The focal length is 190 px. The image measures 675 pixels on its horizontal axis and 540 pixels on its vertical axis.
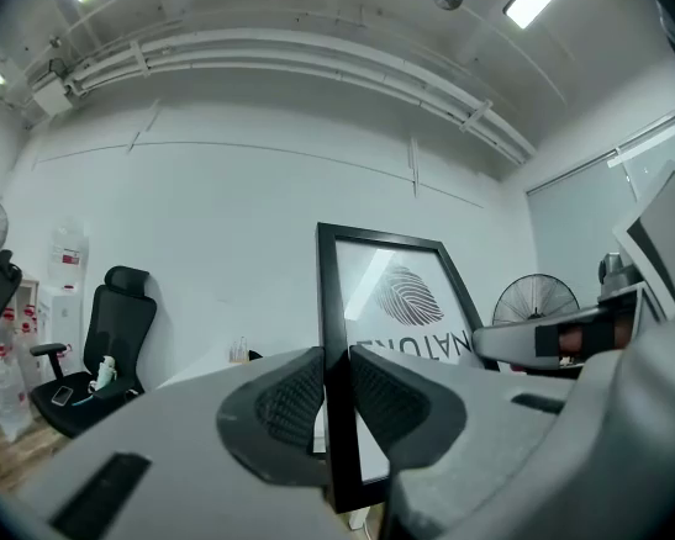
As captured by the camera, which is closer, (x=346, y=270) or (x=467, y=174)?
(x=346, y=270)

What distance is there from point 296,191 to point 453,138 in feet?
6.366

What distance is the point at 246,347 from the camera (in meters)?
0.959

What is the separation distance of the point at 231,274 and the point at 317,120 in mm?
1406

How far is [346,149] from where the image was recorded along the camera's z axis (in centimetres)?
130.9

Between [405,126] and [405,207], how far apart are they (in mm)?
960

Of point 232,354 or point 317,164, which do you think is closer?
point 232,354

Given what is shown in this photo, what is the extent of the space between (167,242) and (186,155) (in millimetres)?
687

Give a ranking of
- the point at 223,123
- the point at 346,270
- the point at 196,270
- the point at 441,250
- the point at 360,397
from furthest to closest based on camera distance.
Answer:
the point at 223,123 > the point at 196,270 > the point at 441,250 > the point at 346,270 > the point at 360,397

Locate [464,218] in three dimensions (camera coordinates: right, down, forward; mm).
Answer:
(1186, -459, 1509)

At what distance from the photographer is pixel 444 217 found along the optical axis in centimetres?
145.2

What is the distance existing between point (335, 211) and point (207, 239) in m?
0.860

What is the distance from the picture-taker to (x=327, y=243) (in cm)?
15.0

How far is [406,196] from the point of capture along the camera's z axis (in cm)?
138.1

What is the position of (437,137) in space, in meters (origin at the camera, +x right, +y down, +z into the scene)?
(1.089, -1.403, 1.585)

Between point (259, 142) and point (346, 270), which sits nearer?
point (346, 270)

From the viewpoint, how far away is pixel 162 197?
0.961m

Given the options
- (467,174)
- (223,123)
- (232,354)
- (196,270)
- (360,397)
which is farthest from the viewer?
(467,174)

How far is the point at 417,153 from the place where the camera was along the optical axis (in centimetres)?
147.6

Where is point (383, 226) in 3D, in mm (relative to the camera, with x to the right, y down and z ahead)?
(332, -315, 1304)

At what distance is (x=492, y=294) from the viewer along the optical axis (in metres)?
1.506

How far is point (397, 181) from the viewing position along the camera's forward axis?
1379mm

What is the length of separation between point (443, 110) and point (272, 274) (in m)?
1.905
